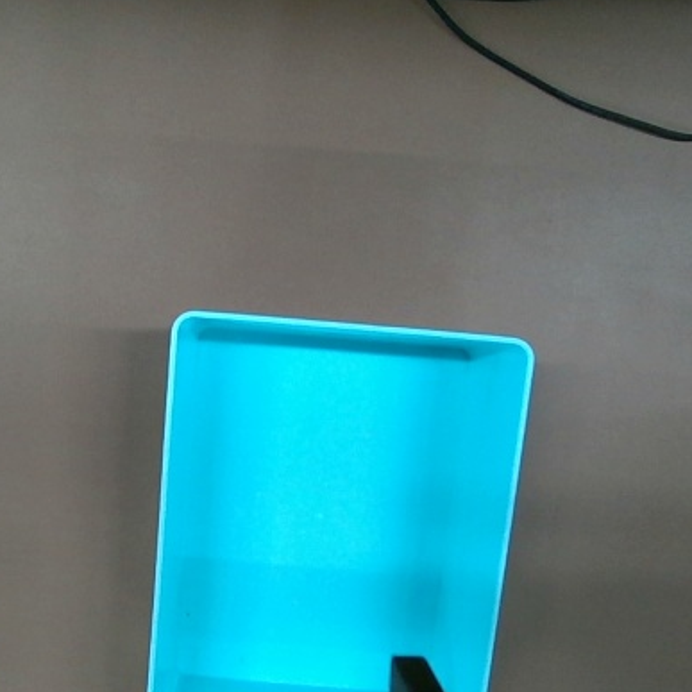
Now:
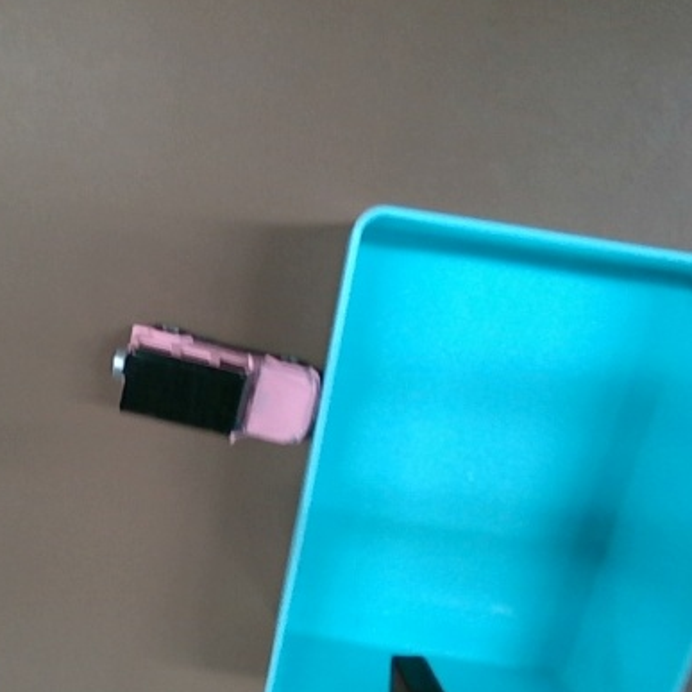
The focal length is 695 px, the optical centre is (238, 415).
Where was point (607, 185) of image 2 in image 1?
[391, 286]
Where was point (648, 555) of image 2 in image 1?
[459, 575]
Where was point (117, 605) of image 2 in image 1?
[31, 660]
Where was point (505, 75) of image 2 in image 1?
[302, 212]
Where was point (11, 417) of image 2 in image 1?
out of view
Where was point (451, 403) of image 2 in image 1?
[294, 463]
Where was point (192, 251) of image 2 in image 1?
[77, 355]
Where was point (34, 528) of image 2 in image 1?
out of view
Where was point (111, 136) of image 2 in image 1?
[10, 272]
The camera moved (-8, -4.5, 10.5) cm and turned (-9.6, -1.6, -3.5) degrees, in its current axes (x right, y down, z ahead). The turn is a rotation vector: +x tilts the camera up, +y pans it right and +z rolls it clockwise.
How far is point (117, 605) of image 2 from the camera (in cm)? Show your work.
Match in image 1: (31, 660)
Lens distortion: small
Without the rotation = (31, 660) rotated by (9.6, 1.6, 3.5) degrees = (50, 522)
Disparity in y = 522 − 605 = -83 px
Pixels from centre = 522 − 415 = 107 px
Depth = (focal length × move down − pixels from centre × move ahead) ÷ disparity = (695 × (-4.5) − 107 × 10.5) ÷ (-83) = (-3127.5 − 1123.5) ÷ (-83) = -4251 ÷ (-83) = 51.2 cm
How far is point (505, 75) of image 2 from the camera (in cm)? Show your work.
Match in image 1: (302, 212)
Lens distortion: small
Without the rotation = (302, 212) rotated by (9.6, 1.6, 3.5) degrees = (343, 82)
Disparity in x = 343 − 505 = -162 px
Pixels from centre = 343 − 238 = 105 px
Depth = (focal length × move right − pixels from centre × move ahead) ÷ disparity = (695 × (-8) − 105 × 10.5) ÷ (-162) = (-5560 − 1102.5) ÷ (-162) = -6662.5 ÷ (-162) = 41.1 cm
